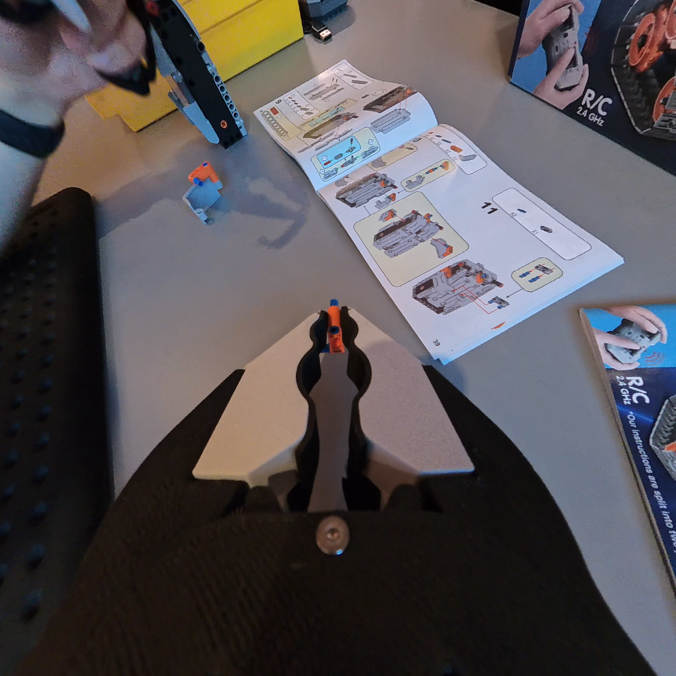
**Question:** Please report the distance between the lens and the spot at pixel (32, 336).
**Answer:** 22.8 centimeters

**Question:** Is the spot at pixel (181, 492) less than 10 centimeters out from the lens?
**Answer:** yes

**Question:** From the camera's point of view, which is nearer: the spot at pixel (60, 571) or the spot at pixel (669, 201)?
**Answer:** the spot at pixel (60, 571)

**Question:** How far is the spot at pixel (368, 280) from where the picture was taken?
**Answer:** 20.5 centimeters

